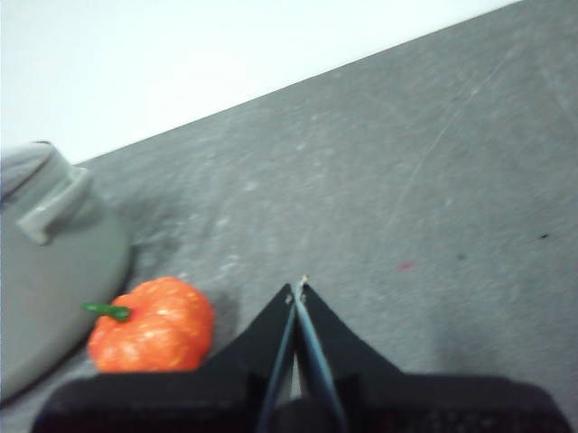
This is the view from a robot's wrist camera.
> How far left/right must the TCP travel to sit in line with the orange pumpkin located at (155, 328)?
left 0.089 metres
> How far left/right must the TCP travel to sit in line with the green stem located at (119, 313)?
left 0.118 metres
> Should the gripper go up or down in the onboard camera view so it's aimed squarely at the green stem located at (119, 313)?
down
